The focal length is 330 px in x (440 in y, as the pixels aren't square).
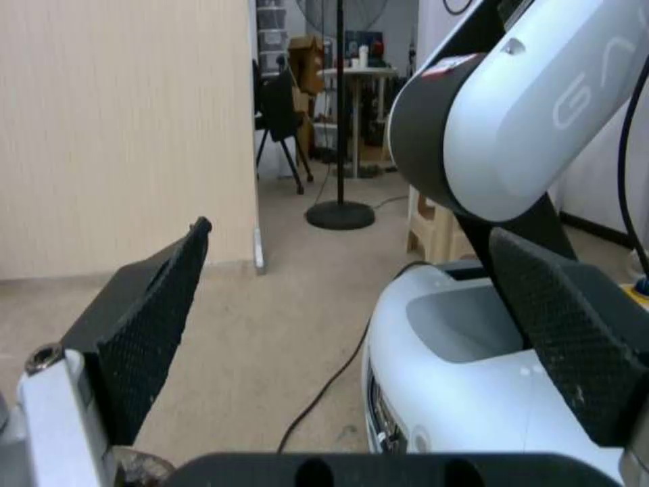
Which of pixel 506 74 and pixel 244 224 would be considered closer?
pixel 506 74

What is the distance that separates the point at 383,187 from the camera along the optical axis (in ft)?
8.004

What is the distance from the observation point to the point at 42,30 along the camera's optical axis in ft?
3.436

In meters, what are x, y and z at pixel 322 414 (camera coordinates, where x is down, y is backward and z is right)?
(0.272, -0.689, -0.008)

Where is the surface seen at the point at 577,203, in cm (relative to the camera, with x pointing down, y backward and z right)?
(-14.3, -162.2, 125.2)

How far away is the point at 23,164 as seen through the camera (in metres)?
1.106

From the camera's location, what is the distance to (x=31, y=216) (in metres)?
1.139

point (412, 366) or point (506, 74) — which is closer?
point (506, 74)

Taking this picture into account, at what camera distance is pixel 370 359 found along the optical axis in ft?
1.917

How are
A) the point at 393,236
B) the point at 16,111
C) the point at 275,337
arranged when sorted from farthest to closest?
the point at 393,236
the point at 16,111
the point at 275,337

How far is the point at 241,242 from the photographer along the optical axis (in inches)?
51.53

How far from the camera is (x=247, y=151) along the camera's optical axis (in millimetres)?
1250

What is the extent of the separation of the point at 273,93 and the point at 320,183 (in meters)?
0.643

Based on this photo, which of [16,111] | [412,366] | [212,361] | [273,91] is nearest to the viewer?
[412,366]

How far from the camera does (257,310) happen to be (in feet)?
3.369

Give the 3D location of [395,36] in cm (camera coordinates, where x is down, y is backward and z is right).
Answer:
(-208.1, -442.4, 94.7)

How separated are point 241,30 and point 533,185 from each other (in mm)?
1112

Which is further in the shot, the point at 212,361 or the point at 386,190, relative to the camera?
the point at 386,190

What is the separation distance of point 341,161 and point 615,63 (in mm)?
1469

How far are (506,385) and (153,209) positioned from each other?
1211 millimetres

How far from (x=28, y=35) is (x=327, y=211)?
1.266 meters

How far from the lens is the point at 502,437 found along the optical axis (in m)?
0.344

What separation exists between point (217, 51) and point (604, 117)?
114.6 cm
